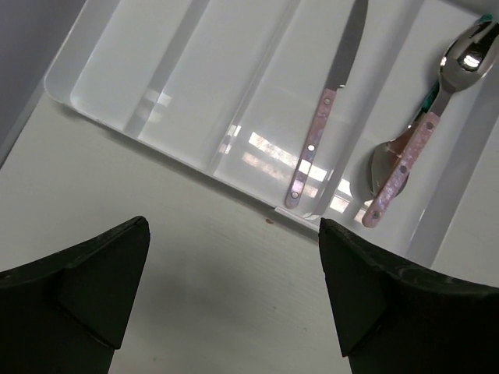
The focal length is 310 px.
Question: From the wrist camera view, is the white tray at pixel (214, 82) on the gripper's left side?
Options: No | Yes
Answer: Yes

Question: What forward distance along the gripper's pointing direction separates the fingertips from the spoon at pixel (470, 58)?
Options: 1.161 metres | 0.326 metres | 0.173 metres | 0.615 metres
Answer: 0.173 metres

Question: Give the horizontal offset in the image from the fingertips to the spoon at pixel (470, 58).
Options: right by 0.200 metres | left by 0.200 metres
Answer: right by 0.200 metres

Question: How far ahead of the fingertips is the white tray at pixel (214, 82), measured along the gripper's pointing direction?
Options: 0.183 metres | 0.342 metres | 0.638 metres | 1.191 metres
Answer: 0.183 metres

